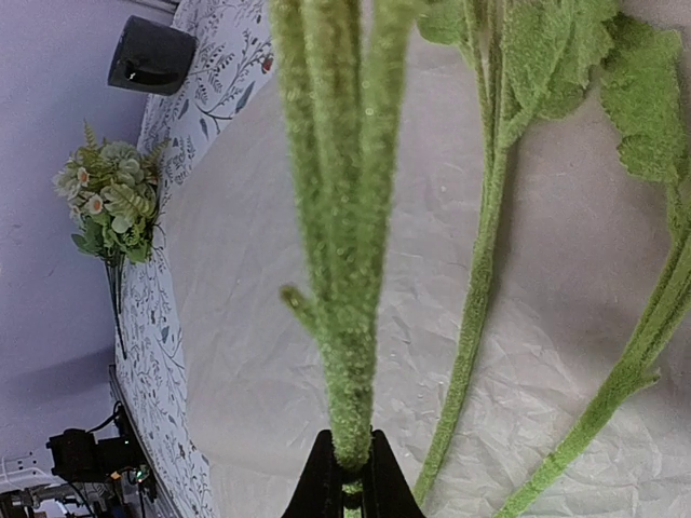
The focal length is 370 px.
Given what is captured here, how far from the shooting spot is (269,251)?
0.22 metres

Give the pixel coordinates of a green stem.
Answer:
[340,324]

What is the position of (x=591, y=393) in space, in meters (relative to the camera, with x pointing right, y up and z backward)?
(0.080, -0.045, -0.098)

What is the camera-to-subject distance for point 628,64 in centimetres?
8.3

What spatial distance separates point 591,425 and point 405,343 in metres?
0.08

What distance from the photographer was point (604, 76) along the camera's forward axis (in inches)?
3.68

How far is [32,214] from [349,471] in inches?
27.22

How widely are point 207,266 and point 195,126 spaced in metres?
0.15

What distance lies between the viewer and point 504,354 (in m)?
0.12

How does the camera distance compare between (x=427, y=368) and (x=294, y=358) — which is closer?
(x=427, y=368)

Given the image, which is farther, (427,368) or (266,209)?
(266,209)

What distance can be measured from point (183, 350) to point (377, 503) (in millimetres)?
312

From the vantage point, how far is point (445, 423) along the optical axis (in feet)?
0.44

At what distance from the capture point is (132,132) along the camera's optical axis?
56.3 centimetres

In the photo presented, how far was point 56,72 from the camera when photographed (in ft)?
1.40

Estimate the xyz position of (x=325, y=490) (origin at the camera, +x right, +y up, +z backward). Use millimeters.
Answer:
(-4, -47, -64)

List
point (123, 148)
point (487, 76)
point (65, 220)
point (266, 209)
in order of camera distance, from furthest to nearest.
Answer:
1. point (65, 220)
2. point (123, 148)
3. point (266, 209)
4. point (487, 76)

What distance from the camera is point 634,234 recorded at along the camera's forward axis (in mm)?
91
